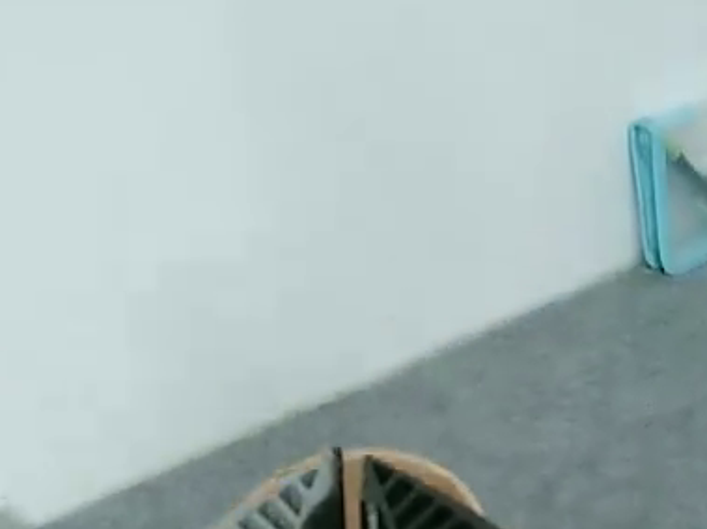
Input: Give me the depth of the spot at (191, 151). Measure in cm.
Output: 47.7
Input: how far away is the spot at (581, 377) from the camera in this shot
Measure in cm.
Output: 56.9
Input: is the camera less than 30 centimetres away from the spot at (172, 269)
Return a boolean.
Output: false
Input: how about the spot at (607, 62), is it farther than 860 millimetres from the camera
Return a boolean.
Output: false
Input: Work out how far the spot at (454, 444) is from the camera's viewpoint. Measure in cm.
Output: 52.5
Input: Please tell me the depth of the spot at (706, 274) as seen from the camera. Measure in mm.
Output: 661
